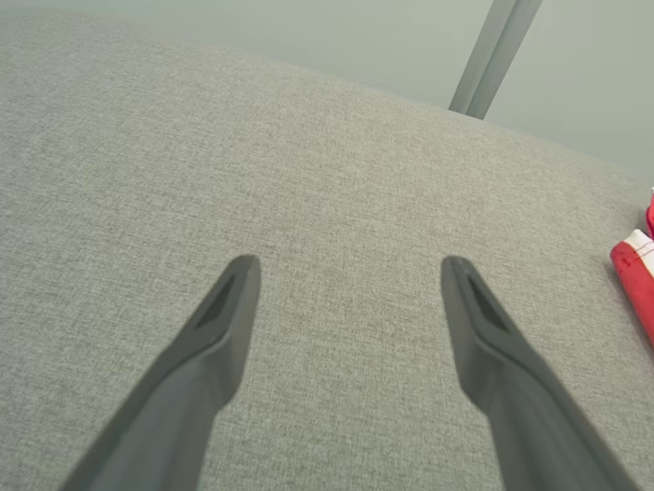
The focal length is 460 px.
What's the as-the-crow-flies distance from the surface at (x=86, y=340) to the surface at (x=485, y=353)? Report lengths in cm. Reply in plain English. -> Close to 14.5 centimetres.
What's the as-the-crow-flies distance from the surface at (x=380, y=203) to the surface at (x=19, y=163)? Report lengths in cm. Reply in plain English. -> Close to 19.1 centimetres.
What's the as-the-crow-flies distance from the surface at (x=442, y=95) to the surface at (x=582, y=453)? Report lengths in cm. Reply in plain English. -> Close to 75.2 centimetres.
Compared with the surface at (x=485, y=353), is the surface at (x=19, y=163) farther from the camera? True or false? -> true
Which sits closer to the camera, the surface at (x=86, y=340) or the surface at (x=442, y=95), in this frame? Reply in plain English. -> the surface at (x=86, y=340)
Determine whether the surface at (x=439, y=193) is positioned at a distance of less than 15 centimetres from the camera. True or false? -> false
